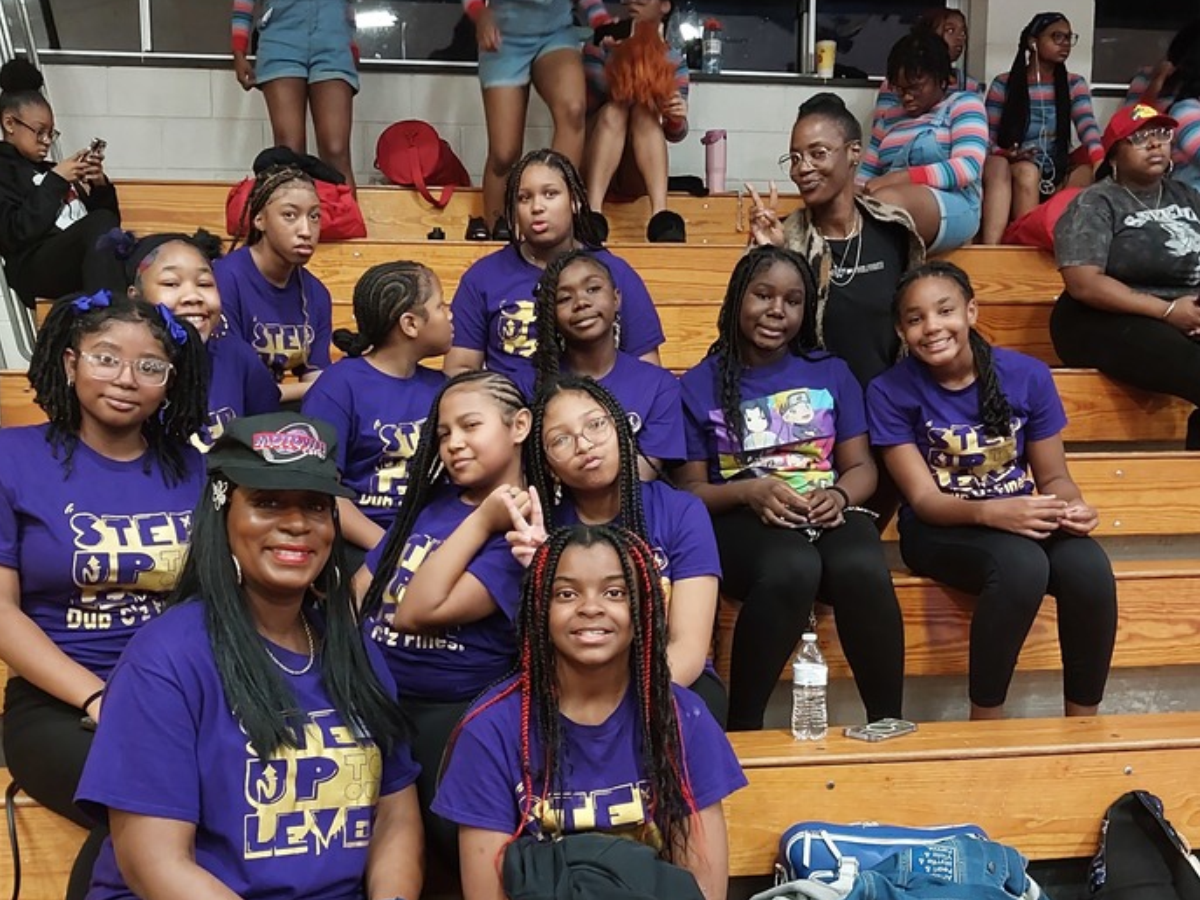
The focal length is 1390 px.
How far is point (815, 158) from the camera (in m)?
3.216
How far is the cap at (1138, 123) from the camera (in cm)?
427.0
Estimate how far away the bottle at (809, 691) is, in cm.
259.0
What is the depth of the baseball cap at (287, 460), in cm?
175.0
